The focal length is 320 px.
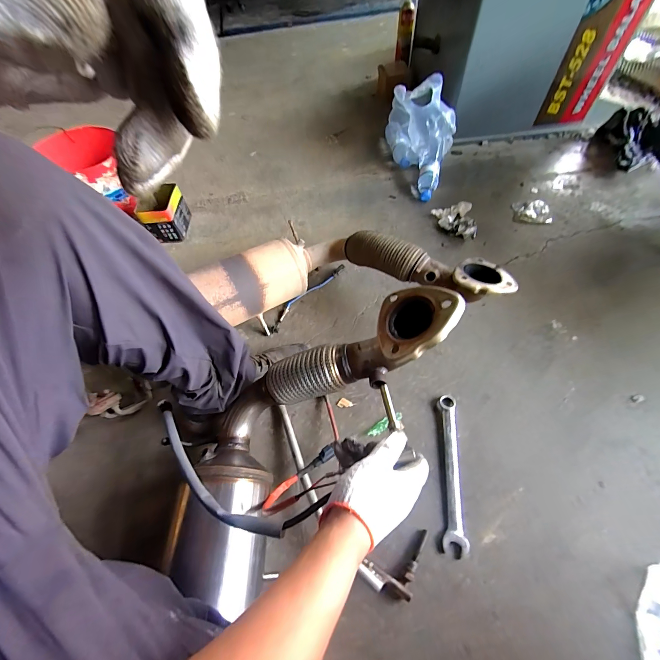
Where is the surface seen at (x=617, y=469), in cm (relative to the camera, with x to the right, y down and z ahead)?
(53.6, 26.0, 59.0)

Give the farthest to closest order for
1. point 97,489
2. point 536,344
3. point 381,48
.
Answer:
point 381,48
point 536,344
point 97,489

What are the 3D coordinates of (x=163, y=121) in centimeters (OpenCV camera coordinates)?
(-6.4, -7.9, 12.0)

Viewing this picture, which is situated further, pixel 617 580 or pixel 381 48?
pixel 381 48

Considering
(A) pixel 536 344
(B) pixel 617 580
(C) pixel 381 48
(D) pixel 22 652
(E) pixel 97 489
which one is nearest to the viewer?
(D) pixel 22 652

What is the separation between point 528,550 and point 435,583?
0.170 metres

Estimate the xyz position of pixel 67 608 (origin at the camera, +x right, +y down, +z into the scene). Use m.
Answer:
(-0.195, 0.207, 0.235)

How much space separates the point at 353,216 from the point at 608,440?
2.671ft

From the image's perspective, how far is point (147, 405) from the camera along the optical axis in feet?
2.218

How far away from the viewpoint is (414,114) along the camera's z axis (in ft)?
2.957

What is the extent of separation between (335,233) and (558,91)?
89.7 cm

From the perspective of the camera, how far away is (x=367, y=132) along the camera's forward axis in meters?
1.126

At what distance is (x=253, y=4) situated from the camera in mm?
1580

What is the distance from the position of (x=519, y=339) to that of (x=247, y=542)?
0.687 m

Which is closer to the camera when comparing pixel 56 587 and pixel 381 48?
pixel 56 587

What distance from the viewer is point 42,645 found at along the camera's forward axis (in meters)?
0.227

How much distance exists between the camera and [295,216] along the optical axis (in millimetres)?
985

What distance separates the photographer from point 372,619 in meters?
0.492

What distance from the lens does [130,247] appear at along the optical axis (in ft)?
1.115

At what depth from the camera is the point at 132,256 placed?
1.125ft

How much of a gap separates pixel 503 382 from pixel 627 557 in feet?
1.071

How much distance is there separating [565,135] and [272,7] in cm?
154.8
